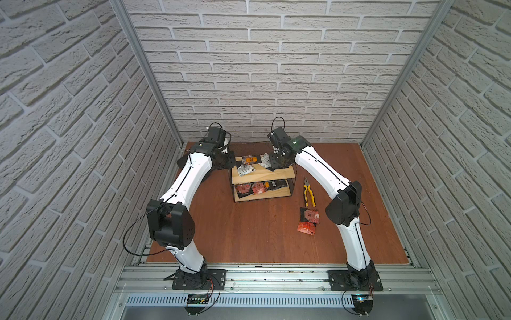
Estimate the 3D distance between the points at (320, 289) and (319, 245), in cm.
16.3
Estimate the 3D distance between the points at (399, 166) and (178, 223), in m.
1.006
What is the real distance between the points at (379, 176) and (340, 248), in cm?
52.9
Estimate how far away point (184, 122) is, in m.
1.150
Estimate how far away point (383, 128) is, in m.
1.075
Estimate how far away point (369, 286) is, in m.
0.742
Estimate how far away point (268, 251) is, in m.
0.830
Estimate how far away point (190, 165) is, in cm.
54.8
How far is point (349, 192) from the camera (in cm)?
59.8
